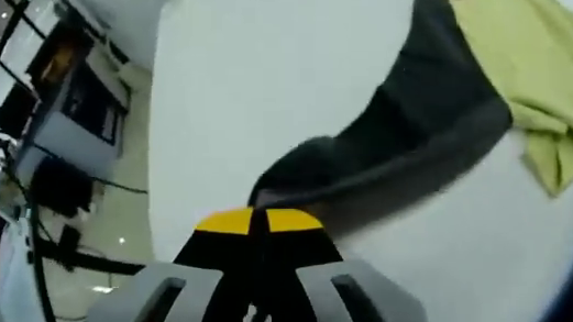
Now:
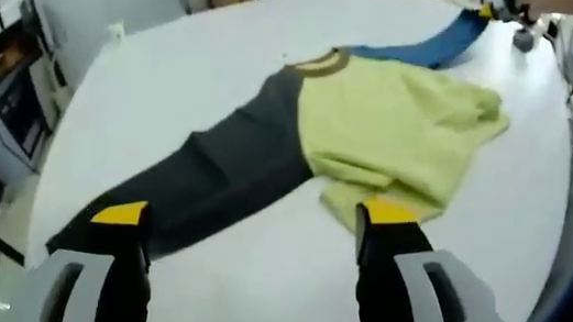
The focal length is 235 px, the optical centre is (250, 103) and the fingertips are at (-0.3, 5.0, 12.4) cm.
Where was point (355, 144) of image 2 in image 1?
[532, 83]
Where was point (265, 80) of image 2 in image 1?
[412, 4]
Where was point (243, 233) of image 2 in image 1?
[459, 200]
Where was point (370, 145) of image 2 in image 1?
[542, 84]
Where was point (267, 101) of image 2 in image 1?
[428, 32]
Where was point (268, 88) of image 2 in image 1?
[422, 14]
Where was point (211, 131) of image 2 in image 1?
[389, 80]
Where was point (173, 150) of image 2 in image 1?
[360, 109]
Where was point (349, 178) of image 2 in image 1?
[540, 127]
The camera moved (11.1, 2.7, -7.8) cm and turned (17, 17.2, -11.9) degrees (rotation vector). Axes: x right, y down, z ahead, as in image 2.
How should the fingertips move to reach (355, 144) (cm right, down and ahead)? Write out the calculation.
Match in image 1: (532, 83)
Lens distortion: too large to triangulate
Depth ~ 23.6 cm
Right of the camera ~ 11.5 cm
Down from the camera ~ 4.5 cm
From the fingertips = (right, down, depth) - fingertips = (11.5, 4.5, 23.6) - (-0.3, 5.0, 12.4) = (11.8, -0.5, 11.2) cm
Would closing now pinch that exact spot? no
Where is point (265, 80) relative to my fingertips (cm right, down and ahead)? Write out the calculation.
Match in image 1: (412, 4)
Lens distortion: too large to triangulate
Depth ~ 36.3 cm
Right of the camera = (x - centre x) * depth / focal length = (265 - 250) * 36.3 / 235 = 2.3 cm
Down from the camera = (y - centre y) * depth / focal length = (80 - 103) * 36.3 / 235 = -3.6 cm
From the fingertips = (right, down, depth) - fingertips = (2.3, -3.6, 36.3) - (-0.3, 5.0, 12.4) = (2.6, -8.6, 23.9) cm
Would closing now pinch that exact spot? no
